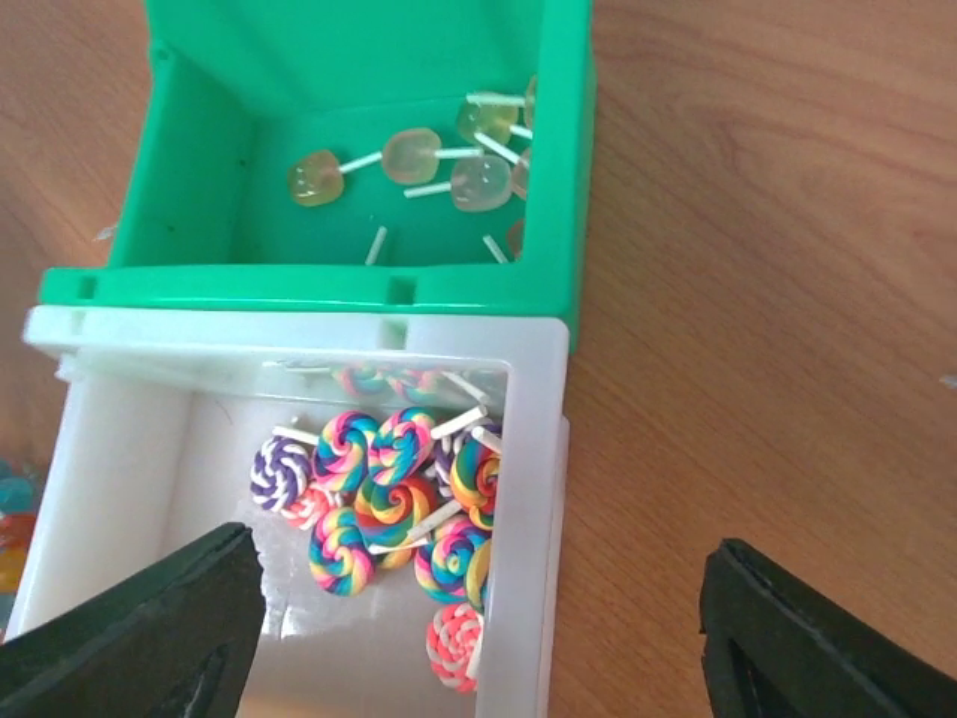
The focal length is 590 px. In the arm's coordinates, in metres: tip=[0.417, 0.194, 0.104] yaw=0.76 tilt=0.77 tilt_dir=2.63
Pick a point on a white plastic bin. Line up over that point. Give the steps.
White plastic bin: pixel (177, 392)
Spot straight below the gripper: (504, 561)
Error right in the picture ≈ -0.141 m
Error up in the picture ≈ 0.052 m
Picture right, in the arm's axes = (cos(yaw), sin(yaw)) = (cos(0.76), sin(0.76)) = (0.725, 0.689)
Picture up, in the arm's axes = (-sin(yaw), cos(yaw)) = (-0.689, 0.725)
Move = error right * picture right + error up * picture up = -0.141 * (0.725, 0.689) + 0.052 * (-0.689, 0.725) = (-0.138, -0.059) m
New position = tip + move = (0.417, 0.194) + (-0.138, -0.059) = (0.279, 0.135) m
Length of the move = sqrt((-0.138)^2 + (-0.059)^2) = 0.150 m
Lined up before moving (within 0.02 m)? 0.150 >= 0.02, so no
